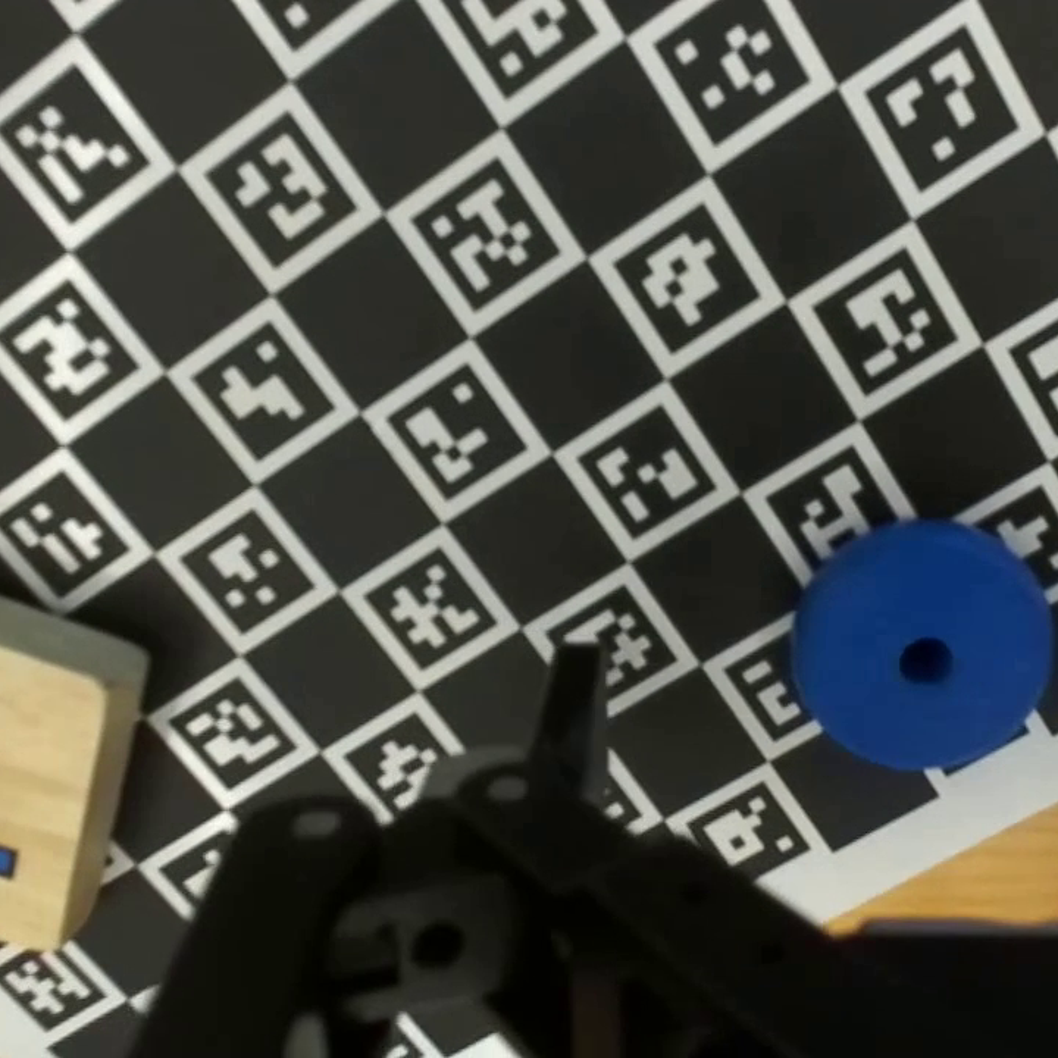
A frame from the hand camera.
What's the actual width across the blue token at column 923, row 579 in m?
0.038 m.
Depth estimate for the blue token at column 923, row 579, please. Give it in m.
0.152 m.
